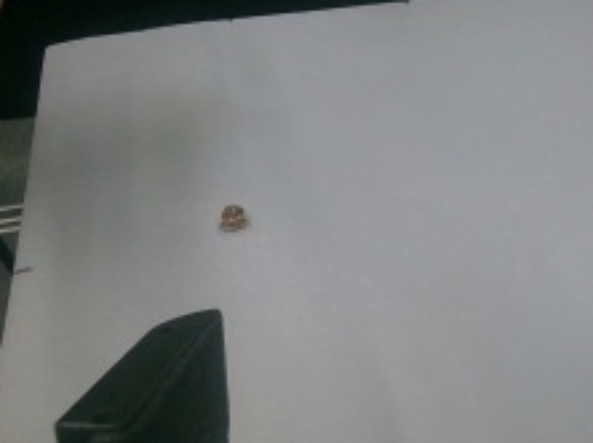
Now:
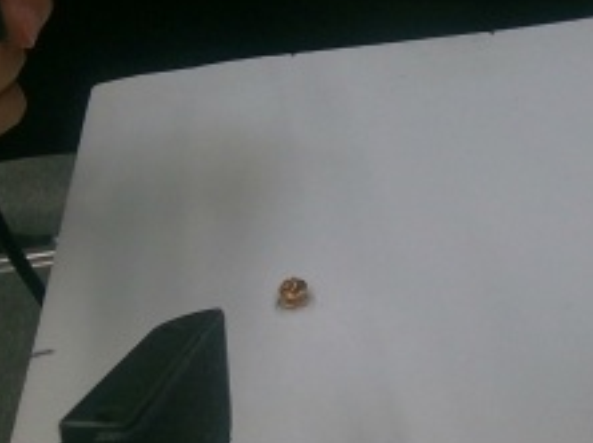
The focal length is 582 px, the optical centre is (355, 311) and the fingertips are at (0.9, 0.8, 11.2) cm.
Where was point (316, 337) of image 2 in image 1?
[258, 258]
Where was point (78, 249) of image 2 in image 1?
[44, 192]
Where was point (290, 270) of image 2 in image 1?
[230, 200]
